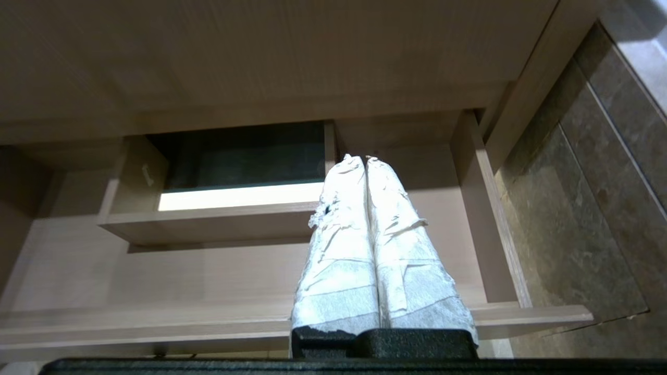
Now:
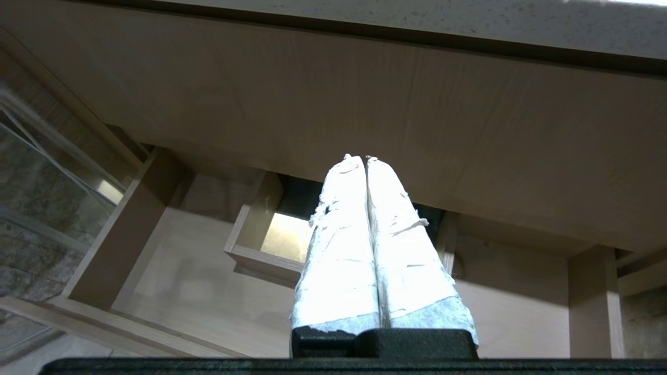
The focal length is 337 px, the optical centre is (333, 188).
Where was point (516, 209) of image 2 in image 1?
[364, 89]
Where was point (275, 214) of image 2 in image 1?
[163, 192]
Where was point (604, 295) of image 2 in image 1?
[475, 157]
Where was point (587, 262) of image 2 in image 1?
[460, 138]
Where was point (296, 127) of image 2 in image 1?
[109, 54]
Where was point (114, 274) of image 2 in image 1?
out of view
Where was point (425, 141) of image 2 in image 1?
[237, 27]
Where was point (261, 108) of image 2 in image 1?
[58, 38]
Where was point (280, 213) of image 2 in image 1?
[169, 189]
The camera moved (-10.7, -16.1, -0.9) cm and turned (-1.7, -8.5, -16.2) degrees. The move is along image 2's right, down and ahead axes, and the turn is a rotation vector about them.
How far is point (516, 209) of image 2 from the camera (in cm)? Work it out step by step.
In image 1: (364, 89)
Lens distortion: small
Corrected for the turn = (364, 89) rotated by (1.7, 8.5, 16.2) degrees = (445, 95)
Parallax in y = 95 - 209 = -114 px
Pixels from centre = 95 - 188 = -93 px
Depth = (focal length * move down - pixels from centre * move ahead) / parallax = (337 * (-16.1) - (-93) * (-0.9)) / (-114) = (-5425.7 - 83.7) / (-114) = -5509.4 / (-114) = 48.3 cm
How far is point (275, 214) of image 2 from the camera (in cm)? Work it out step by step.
In image 1: (163, 192)
Lens distortion: small
Corrected for the turn = (163, 192) rotated by (1.7, 8.5, 16.2) degrees = (227, 144)
Parallax in y = 144 - 214 = -70 px
Pixels from centre = 144 - 188 = -44 px
Depth = (focal length * move down - pixels from centre * move ahead) / parallax = (337 * (-16.1) - (-44) * (-0.9)) / (-70) = (-5425.7 - 39.6) / (-70) = -5465.3 / (-70) = 78.1 cm
